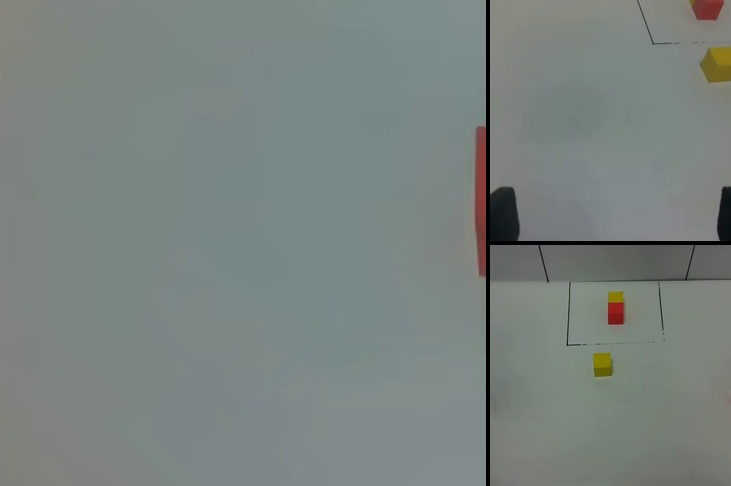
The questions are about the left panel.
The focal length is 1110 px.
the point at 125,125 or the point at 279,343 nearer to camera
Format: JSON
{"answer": "point at 279,343"}

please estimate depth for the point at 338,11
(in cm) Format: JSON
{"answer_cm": 50.0}

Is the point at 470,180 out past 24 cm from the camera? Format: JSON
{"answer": true}

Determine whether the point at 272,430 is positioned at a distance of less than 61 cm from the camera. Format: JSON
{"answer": true}

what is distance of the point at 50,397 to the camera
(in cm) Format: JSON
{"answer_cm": 41.1}

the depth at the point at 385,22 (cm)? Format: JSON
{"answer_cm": 49.1}

